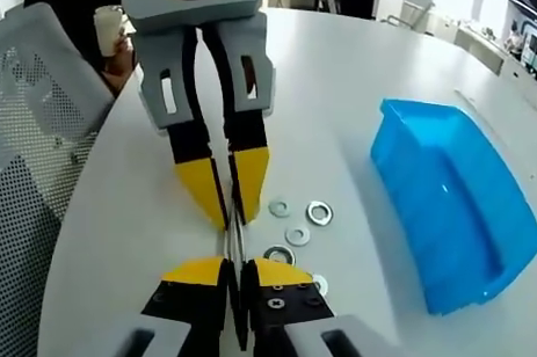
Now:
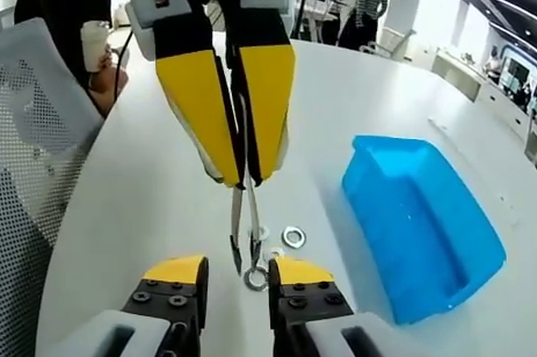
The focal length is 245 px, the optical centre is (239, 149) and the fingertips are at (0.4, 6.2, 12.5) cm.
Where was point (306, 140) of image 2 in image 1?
[331, 111]
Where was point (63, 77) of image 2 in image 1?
[70, 57]
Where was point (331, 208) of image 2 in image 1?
[359, 178]
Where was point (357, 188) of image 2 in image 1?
[387, 158]
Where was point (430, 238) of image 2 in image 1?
[466, 218]
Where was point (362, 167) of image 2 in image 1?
[392, 134]
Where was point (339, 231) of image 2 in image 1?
[369, 205]
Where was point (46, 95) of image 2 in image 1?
[55, 78]
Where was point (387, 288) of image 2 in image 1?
[422, 273]
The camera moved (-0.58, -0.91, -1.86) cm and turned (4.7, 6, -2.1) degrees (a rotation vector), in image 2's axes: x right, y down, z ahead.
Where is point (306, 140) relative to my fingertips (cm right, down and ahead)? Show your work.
In image 1: (331, 111)
Lens distortion: small
Corrected for the turn = (331, 111) rotated by (-4.7, -6, 2.1) degrees = (303, 135)
Disparity in y = 135 − 140 = -5 px, too small to triangulate
Depth ≈ 28.3 cm
Right of the camera ≈ 8.0 cm
Down from the camera ≈ -1.0 cm
Offset = (right, down, depth) − fingertips = (8.0, -1.0, 28.3) − (0.4, 6.2, 12.5) = (7.6, -7.2, 15.8) cm
Between the fingers? no
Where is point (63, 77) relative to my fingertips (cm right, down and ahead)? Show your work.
In image 1: (70, 57)
Lens distortion: large, but it mostly cancels out here
Corrected for the turn = (70, 57) rotated by (-4.7, -6, 2.1) degrees = (38, 66)
Disparity in x = 38 − 63 = -25 px
Pixels from centre = 38 − 239 = -201 px
Depth = (focal length × move right − pixels from centre × move ahead) ÷ disparity = (245 × (-0.58) − (-201) × (-1.86)) ÷ (-25) = (-142.1 − 373.86) ÷ (-25) = -515.96 ÷ (-25) = 20.6 cm
Right of the camera ≈ -19.1 cm
Down from the camera ≈ -7.8 cm
Offset = (right, down, depth) − fingertips = (-19.1, -7.8, 20.6) − (0.4, 6.2, 12.5) = (-19.5, -14.0, 8.1) cm
Between the fingers? no
